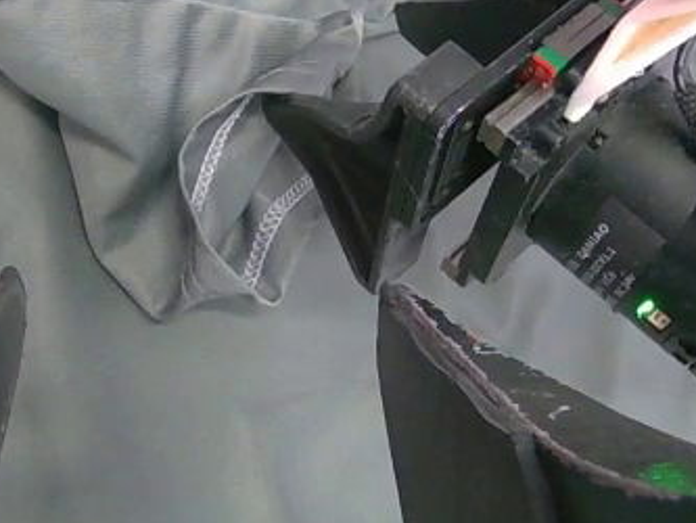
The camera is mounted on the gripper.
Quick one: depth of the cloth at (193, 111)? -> Its depth is about 28.2 centimetres.
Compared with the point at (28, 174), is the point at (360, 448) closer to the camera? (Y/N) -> N
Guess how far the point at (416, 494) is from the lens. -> I'd estimate 12.3 centimetres.
